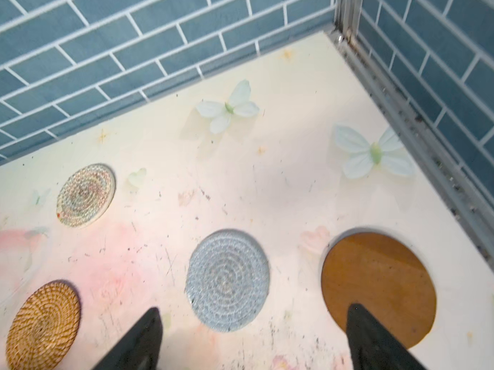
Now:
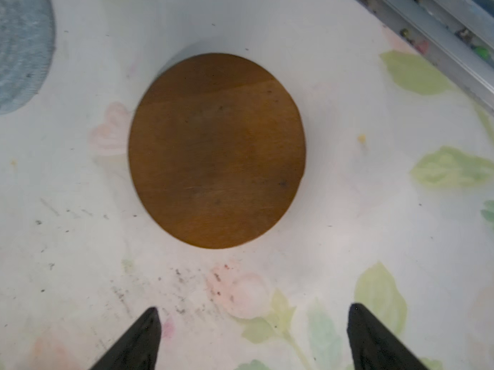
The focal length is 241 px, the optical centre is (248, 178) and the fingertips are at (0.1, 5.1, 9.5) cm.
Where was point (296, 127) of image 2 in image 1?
[432, 303]
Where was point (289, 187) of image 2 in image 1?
[417, 335]
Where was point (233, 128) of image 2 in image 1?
[393, 282]
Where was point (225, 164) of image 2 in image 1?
[381, 297]
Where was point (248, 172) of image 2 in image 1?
[394, 310]
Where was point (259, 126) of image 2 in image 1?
[409, 290]
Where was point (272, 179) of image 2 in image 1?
[408, 323]
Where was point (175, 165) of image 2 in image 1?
[350, 280]
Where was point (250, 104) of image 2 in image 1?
[408, 275]
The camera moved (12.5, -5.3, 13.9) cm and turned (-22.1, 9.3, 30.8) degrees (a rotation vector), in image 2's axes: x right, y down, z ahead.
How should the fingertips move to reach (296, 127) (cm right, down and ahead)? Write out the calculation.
Match in image 1: (432, 303)
Lens distortion: small
With the camera's turn undone = (432, 303) rotated by (22.1, -9.3, -30.8) degrees = (381, 114)
Disparity in x = 381 - 296 = 85 px
Pixels from centre = 381 - 248 = 133 px
Depth = (focal length · move right - pixels from centre · move ahead) / disparity = (241 · 12.5 - 133 · 13.9) / 85 = (3012.5 - 1848.7) / 85 = 1163.8 / 85 = 13.7 cm
Right of the camera ≈ 2.7 cm
Down from the camera ≈ -2.7 cm
From the fingertips = (right, down, depth) - fingertips = (2.7, -2.7, 13.7) - (0.1, 5.1, 9.5) = (2.6, -7.8, 4.2) cm
Is that point where the fingertips would close? no
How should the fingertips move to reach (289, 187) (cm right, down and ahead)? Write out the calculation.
Match in image 1: (417, 335)
Lens distortion: small
With the camera's turn undone = (417, 335) rotated by (22.1, -9.3, -30.8) degrees = (377, 144)
Disparity in x = 377 - 289 = 88 px
Pixels from centre = 377 - 248 = 129 px
Depth = (focal length · move right - pixels from centre · move ahead) / disparity = (241 · 12.5 - 129 · 13.9) / 88 = (3012.5 - 1793.1) / 88 = 1219.4 / 88 = 13.9 cm
Right of the camera = (x - centre x) · depth / focal length = (289 - 248) · 13.9 / 241 = 2.4 cm
Down from the camera = (y - centre y) · depth / focal length = (187 - 178) · 13.9 / 241 = 0.5 cm
From the fingertips = (right, down, depth) - fingertips = (2.4, 0.5, 13.9) - (0.1, 5.1, 9.5) = (2.3, -4.6, 4.4) cm
Is that point where the fingertips would close? no
